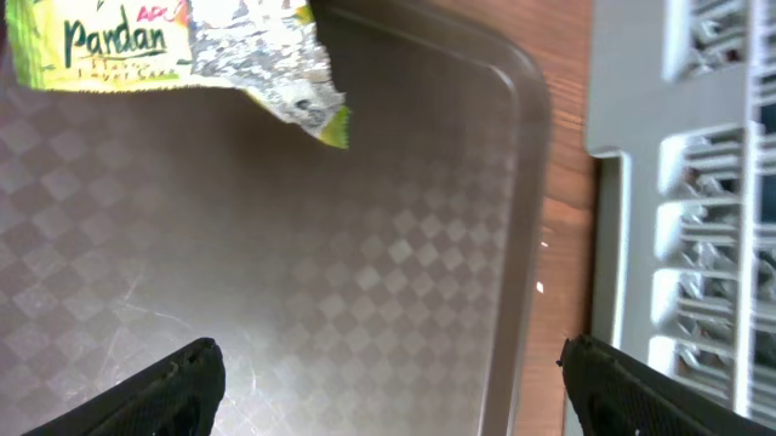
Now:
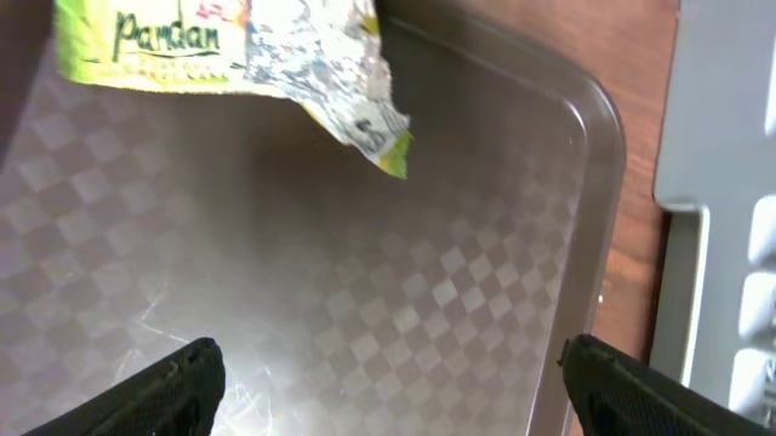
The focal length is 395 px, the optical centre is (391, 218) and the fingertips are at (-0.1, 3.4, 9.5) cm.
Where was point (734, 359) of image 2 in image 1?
[652, 276]
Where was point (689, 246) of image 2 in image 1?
[614, 189]
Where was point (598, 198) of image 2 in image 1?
[532, 154]
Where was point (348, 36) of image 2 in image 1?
[285, 26]
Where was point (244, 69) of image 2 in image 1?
[191, 64]
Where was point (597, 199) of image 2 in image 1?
[531, 155]
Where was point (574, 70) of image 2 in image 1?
[497, 39]
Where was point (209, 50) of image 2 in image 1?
[156, 49]
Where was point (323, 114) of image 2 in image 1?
[265, 98]
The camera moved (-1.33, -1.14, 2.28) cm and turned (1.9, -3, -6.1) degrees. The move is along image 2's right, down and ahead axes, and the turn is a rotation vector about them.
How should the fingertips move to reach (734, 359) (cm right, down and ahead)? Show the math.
Match in image 1: (652, 276)
Lens distortion: small
Corrected for the turn = (652, 276) rotated by (-1.9, 3, 6.1) degrees = (676, 322)
Shift in x = 676 − 734 = -58 px
Pixels from centre = 676 − 391 = 285 px
Depth = (focal length × move right − pixels from centre × move ahead) / shift = (395 × (-1.33) − 285 × 2.28) / (-58) = (-525.35 − 649.8) / (-58) = -1175.15 / (-58) = 20.3 cm
Right of the camera ≈ 17.9 cm
Down from the camera ≈ 7.3 cm
From the fingertips = (right, down, depth) − fingertips = (17.9, 7.3, 20.3) − (-0.1, 3.4, 9.5) = (18.0, 3.9, 10.8) cm
If I closed now, would that point be between the fingertips? no
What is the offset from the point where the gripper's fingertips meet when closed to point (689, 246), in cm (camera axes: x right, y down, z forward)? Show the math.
Match in image 1: (614, 189)
Lens distortion: small
Corrected for the turn = (614, 189) rotated by (-1.9, 3, 6.1) degrees = (643, 227)
Shift in x = 643 − 689 = -46 px
Pixels from centre = 643 − 391 = 252 px
Depth = (focal length × move right − pixels from centre × move ahead) / shift = (395 × (-1.33) − 252 × 2.28) / (-46) = (-525.35 − 574.56) / (-46) = -1099.91 / (-46) = 23.9 cm
Right of the camera ≈ 18.3 cm
Down from the camera ≈ 1.7 cm
From the fingertips = (right, down, depth) − fingertips = (18.3, 1.7, 23.9) − (-0.1, 3.4, 9.5) = (18.4, -1.7, 14.4) cm
If I closed now, would that point be between the fingertips? no
